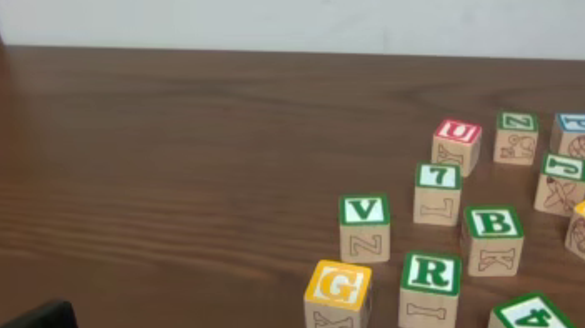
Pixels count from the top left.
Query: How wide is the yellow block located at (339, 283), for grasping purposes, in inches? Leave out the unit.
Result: 1.2
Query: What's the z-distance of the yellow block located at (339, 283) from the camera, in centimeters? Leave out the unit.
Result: 28.4
